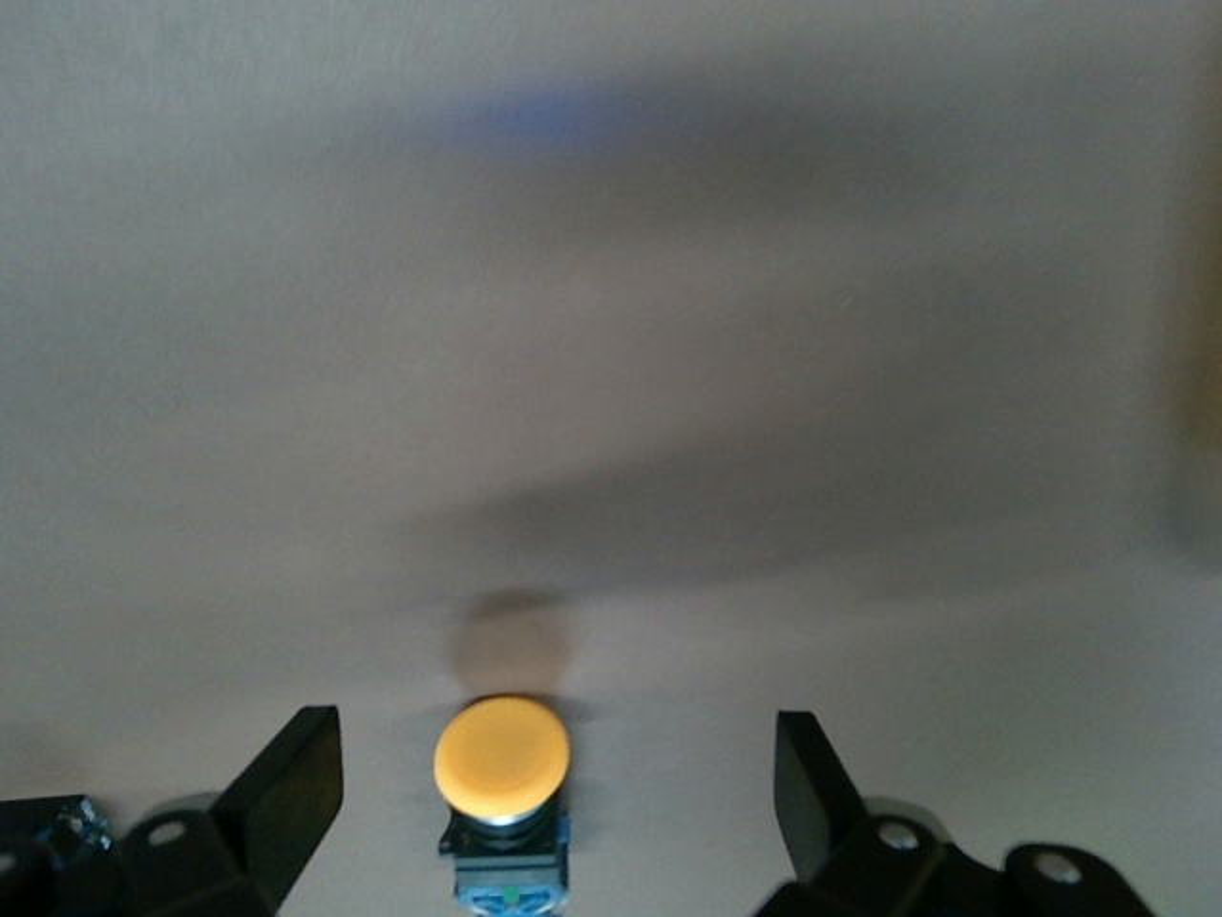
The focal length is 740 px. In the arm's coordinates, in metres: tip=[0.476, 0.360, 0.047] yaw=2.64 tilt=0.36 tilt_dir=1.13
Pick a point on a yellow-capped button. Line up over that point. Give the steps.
Yellow-capped button: pixel (501, 755)
Spot straight below the gripper: (571, 587)
Gap right in the picture ≈ -0.021 m
Gap up in the picture ≈ -0.042 m
Picture right, in the arm's axes = (cos(yaw), sin(yaw)) = (cos(2.64), sin(2.64)) = (-0.877, 0.481)
Picture up, in the arm's axes = (-sin(yaw), cos(yaw)) = (-0.481, -0.877)
Move = gap right · picture right + gap up · picture up = -0.021 · (-0.877, 0.481) + (-0.042) · (-0.481, -0.877) = (0.039, 0.027) m
Target = tip + move = (0.476, 0.360) + (0.039, 0.027) = (0.515, 0.387) m
Distance to move = √(0.039² + 0.027²) = 0.047 m
Lined up to begin with (within 0.02 m)? 0.047 ≥ 0.02, so no
